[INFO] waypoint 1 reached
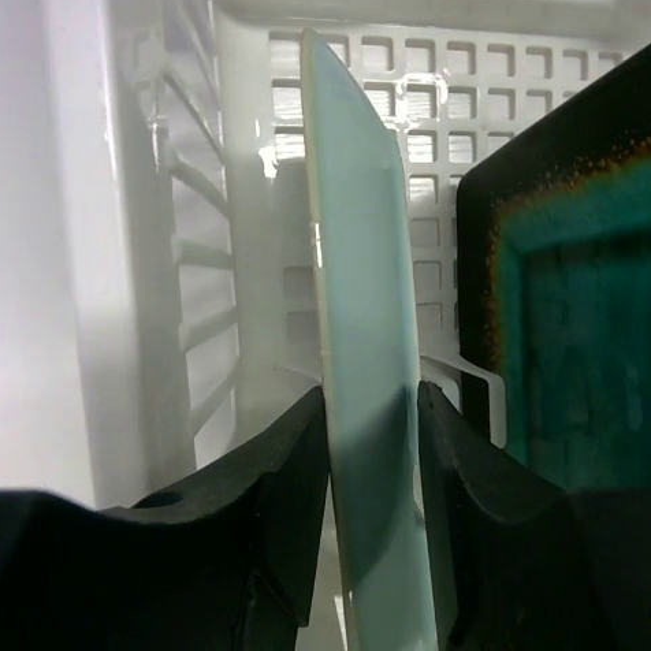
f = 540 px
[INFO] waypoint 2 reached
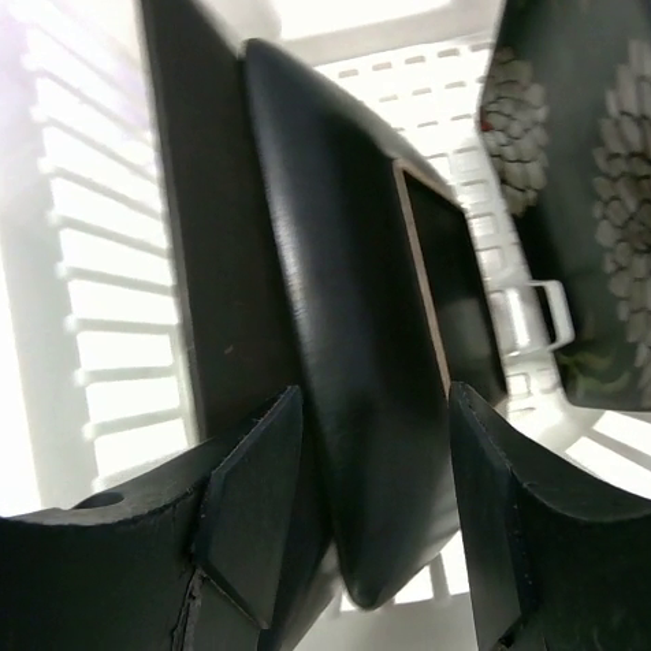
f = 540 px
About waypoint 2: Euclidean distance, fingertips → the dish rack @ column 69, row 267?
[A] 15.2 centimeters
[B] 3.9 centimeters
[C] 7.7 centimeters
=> [A] 15.2 centimeters
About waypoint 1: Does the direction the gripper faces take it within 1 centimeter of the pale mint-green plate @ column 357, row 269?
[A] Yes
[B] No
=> [B] No
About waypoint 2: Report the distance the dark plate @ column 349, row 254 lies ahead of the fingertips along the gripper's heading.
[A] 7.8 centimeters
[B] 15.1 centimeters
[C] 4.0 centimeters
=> [C] 4.0 centimeters
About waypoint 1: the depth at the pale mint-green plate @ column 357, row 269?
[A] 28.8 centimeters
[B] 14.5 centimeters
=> [B] 14.5 centimeters
